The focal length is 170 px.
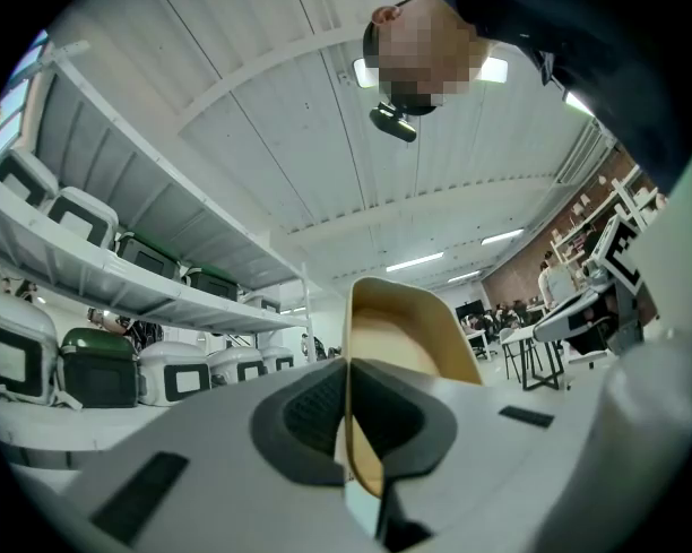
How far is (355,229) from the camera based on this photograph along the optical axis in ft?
7.552

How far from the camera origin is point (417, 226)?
9.222 ft

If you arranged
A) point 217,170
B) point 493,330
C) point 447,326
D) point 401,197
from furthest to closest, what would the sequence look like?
point 493,330, point 401,197, point 217,170, point 447,326

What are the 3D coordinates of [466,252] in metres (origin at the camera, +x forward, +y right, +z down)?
(4.163, 3.346, -0.662)

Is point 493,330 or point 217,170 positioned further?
point 493,330

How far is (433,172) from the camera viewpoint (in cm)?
179.6

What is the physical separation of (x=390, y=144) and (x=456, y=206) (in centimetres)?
168.9

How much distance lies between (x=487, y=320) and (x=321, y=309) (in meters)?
4.770

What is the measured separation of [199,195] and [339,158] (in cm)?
139.4

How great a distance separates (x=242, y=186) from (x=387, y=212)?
1788mm

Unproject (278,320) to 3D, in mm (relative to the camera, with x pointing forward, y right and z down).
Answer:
(936, -390, 256)

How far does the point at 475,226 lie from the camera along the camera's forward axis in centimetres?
303.1

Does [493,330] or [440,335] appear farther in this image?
[493,330]

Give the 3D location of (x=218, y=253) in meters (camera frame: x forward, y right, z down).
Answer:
(0.928, -0.802, -0.143)

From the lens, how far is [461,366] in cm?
12.8

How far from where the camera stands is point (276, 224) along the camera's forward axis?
2.162m

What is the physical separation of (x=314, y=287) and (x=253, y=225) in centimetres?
269.0

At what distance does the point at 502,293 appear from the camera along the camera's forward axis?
482.0cm

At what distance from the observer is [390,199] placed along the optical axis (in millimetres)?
2147

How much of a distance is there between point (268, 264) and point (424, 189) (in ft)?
7.035

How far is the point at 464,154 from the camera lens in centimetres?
154.3

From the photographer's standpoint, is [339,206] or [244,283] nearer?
[244,283]

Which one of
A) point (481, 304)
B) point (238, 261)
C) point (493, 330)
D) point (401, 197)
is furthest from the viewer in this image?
point (481, 304)
